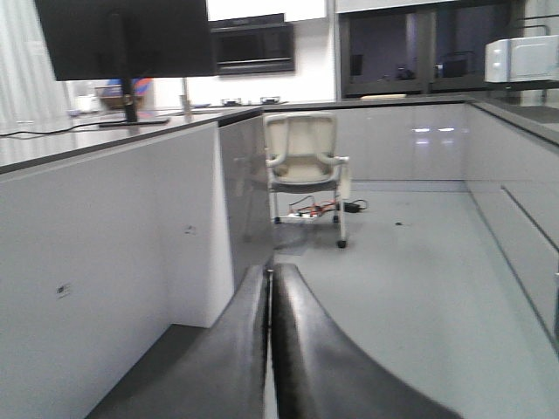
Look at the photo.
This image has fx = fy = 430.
Say the depth of the point at (255, 219). Tell me briefly.
=> The camera is 2.12 metres from the point at (255, 219).
Camera-to-point at (504, 274) range? Tell me briefly.
=> Roughly 2.18 metres from the viewpoint.
Please estimate how far the point at (417, 288) lies from the point at (208, 163). Tell me briefly.
=> About 1.19 metres apart.
How far does the camera sit from the point at (525, 394)? Tell me briefly.
=> 1.34 metres.
Which would the camera see as farther away: the point at (507, 157) or the point at (208, 163)? Tell me briefly.
=> I think the point at (507, 157).
